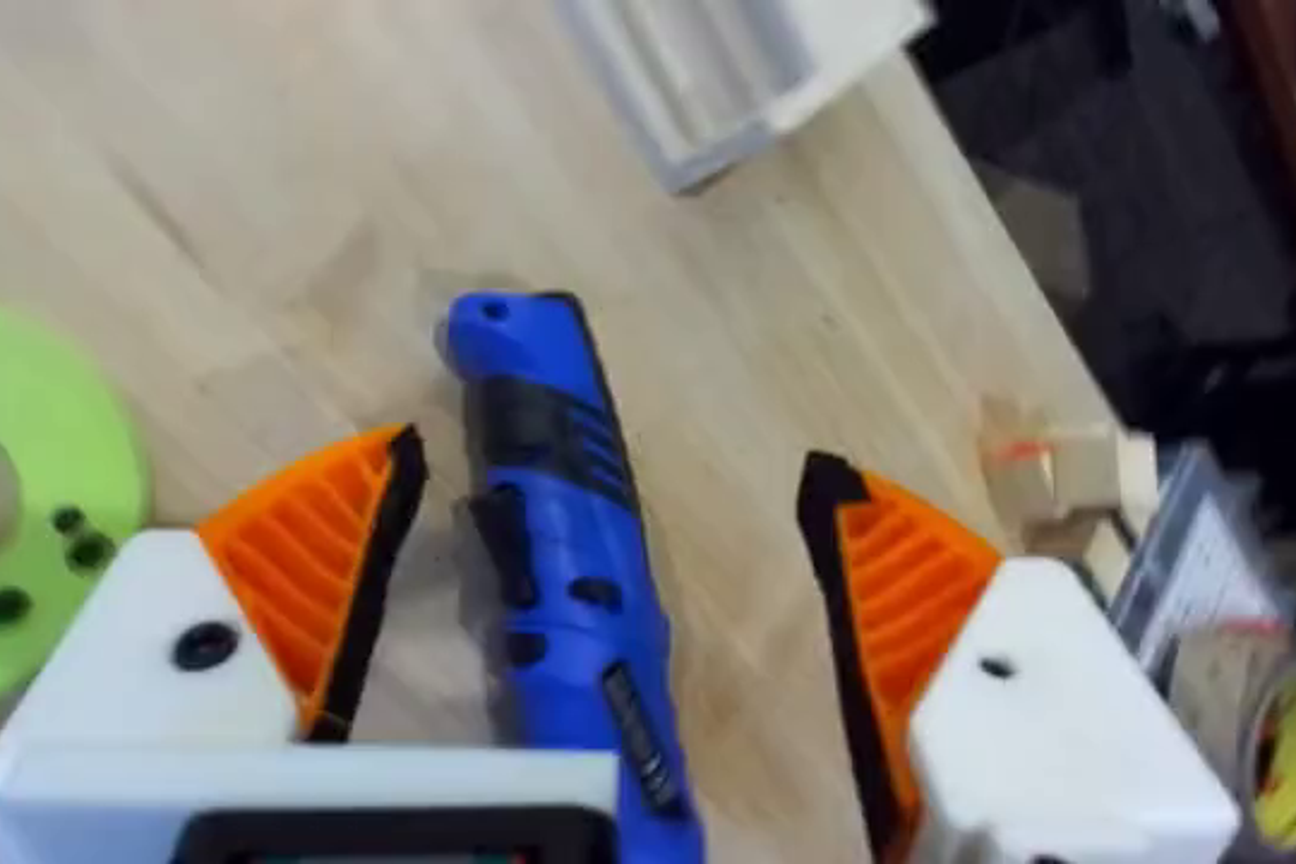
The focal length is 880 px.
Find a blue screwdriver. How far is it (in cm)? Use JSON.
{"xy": [538, 397], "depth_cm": 24.5}
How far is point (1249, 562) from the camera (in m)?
0.46
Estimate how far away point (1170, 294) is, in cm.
236.5
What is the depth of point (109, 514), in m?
0.20
